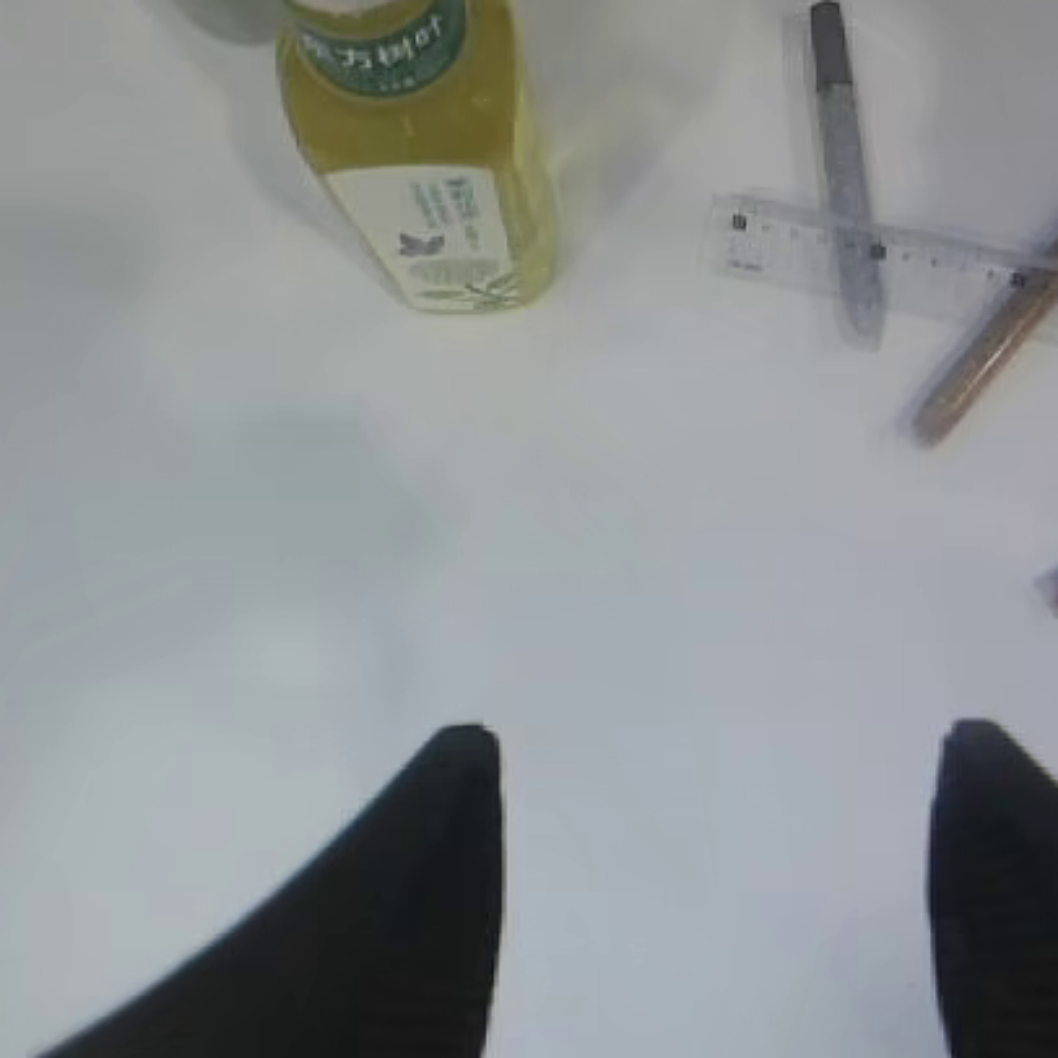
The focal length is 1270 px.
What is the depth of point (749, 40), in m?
0.47
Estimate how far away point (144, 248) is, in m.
0.46
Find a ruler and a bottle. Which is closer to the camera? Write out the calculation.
Ruler: pixel (770, 243), depth ≈ 46.1 cm
Bottle: pixel (406, 94), depth ≈ 31.2 cm
Comparison: 31.2 < 46.1
Answer: bottle
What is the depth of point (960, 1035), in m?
0.11
